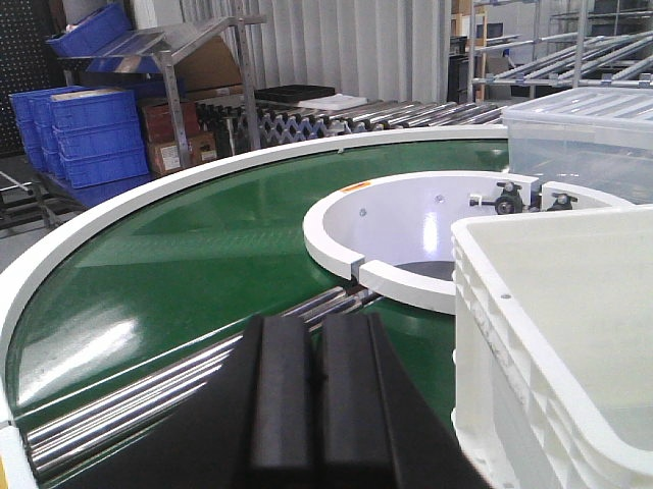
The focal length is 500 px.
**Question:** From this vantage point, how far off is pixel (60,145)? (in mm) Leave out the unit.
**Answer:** 2793

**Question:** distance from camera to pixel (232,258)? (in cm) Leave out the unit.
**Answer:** 97.2

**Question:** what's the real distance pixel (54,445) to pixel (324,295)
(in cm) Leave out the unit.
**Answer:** 41.0

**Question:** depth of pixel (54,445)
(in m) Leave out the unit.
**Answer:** 0.555

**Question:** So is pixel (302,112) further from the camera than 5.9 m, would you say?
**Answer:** No

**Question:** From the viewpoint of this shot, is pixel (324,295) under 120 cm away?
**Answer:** Yes

